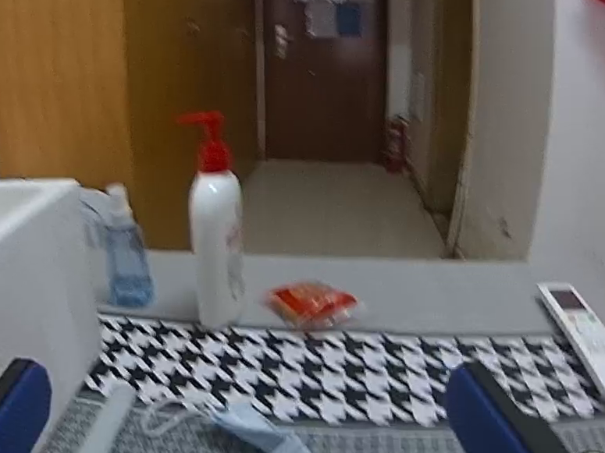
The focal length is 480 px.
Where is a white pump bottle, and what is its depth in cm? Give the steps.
Pixel: (215, 241)
Edges: (207, 111), (225, 326)
Size in pixels = √((225 − 207)² + (326 − 111)²) = 216 px
True size ≈ 20.0 cm
Depth = focal length × true size ÷ size in pixels = 480 × 20.0 ÷ 216 = 44.4 cm
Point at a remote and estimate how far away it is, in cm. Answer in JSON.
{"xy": [590, 339], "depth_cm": 35.6}
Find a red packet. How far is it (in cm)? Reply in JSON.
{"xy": [312, 302], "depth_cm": 45.1}
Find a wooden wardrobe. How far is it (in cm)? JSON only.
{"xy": [89, 7], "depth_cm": 135.4}
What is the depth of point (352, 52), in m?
3.598
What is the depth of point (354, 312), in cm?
46.5
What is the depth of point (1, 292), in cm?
26.1
